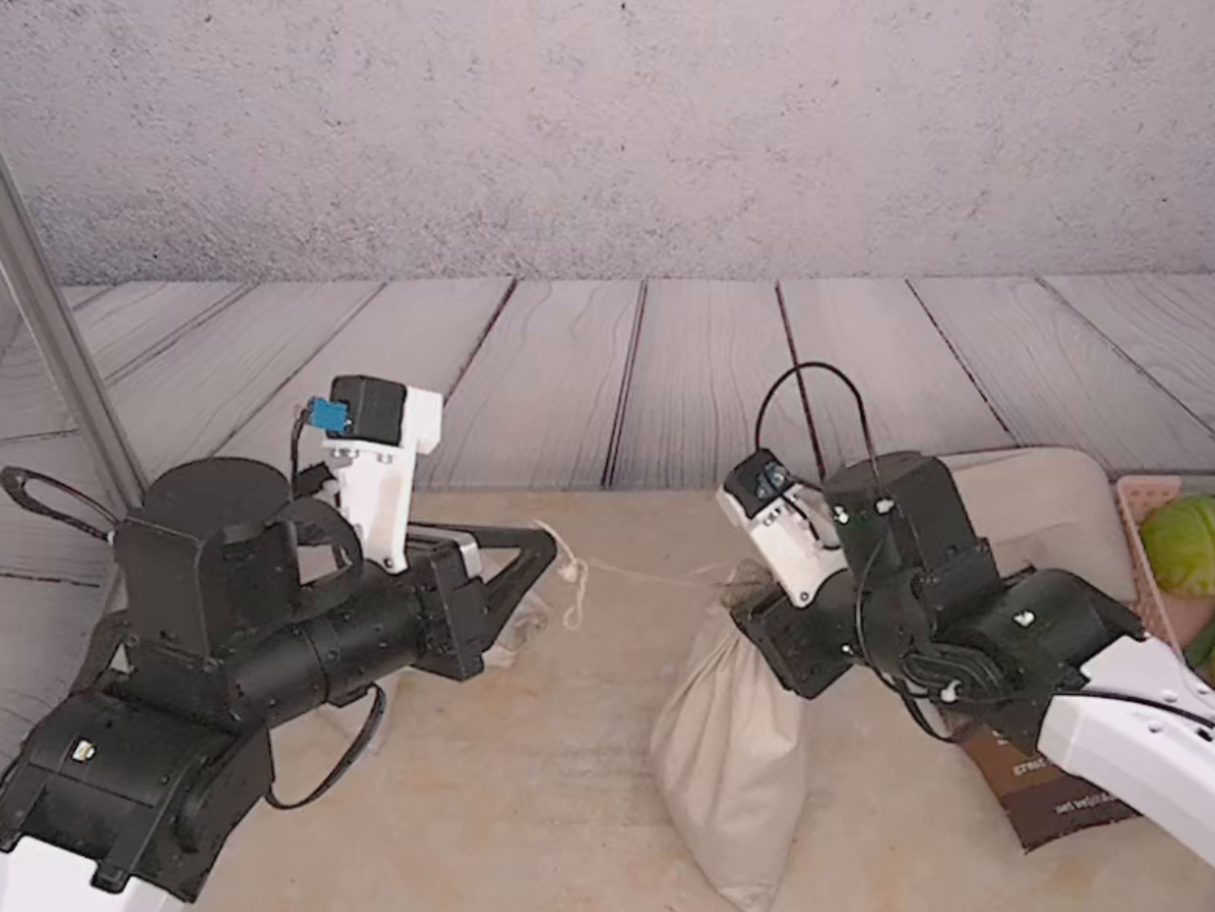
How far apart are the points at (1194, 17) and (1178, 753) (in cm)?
67.8
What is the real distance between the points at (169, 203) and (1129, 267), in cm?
86.5
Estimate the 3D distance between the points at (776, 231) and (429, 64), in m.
0.33
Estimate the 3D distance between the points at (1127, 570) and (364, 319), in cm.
75.7
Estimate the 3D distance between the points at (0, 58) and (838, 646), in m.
0.80
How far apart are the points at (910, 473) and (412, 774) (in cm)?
58.4
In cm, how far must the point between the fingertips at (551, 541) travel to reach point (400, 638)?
11.6
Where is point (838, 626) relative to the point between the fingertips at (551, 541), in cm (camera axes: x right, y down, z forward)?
16.4, 4.8, 4.5
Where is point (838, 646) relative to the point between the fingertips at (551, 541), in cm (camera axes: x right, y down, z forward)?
16.5, 6.0, 5.2
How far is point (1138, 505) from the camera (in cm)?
114.3
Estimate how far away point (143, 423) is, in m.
1.20
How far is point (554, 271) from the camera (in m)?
1.08
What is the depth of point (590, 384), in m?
1.17
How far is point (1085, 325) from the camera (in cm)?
112.2
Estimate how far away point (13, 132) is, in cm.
96.6
